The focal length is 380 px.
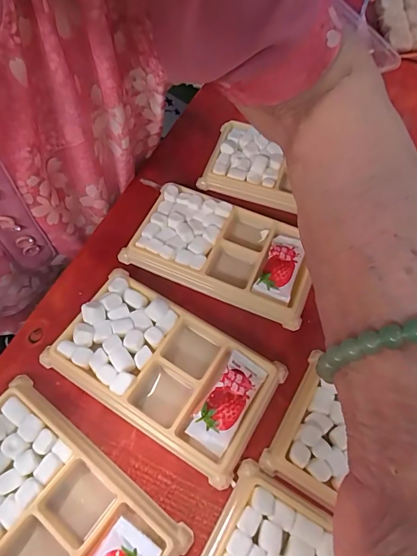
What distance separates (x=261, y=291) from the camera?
263 mm

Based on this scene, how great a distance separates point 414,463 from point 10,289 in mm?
291

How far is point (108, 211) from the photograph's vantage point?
30.7cm

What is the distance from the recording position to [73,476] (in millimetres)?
211

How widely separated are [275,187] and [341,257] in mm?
135

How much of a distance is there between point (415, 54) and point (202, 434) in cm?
44.0

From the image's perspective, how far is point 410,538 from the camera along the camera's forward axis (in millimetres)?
117

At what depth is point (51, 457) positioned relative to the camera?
0.683 feet

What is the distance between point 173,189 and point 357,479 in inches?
8.86

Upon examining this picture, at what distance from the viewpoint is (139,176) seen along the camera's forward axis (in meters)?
0.318

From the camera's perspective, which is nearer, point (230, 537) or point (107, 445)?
point (230, 537)

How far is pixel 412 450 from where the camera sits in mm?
129

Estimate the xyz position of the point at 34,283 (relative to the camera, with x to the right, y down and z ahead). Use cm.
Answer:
(-15.0, 0.5, 32.6)

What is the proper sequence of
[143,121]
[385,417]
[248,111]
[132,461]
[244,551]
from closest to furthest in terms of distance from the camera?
1. [385,417]
2. [244,551]
3. [132,461]
4. [248,111]
5. [143,121]

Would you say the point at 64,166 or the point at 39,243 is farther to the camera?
the point at 39,243

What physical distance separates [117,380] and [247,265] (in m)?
0.120

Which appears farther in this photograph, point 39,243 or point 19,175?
point 39,243

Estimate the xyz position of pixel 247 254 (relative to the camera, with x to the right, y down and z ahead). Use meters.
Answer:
(0.029, -0.018, 0.277)

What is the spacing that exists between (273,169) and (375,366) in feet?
0.657

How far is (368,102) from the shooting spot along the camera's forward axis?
0.203 metres

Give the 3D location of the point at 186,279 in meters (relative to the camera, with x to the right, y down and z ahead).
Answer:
(-0.016, 0.001, 0.268)

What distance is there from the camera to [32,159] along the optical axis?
0.232m

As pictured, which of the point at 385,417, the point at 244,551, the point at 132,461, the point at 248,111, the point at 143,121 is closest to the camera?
the point at 385,417
